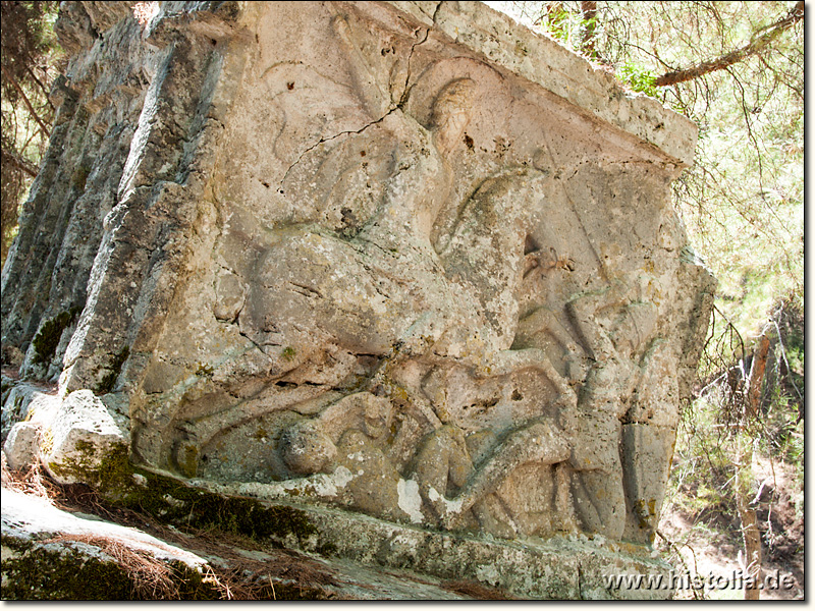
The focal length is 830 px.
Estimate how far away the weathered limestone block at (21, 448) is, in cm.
317.4
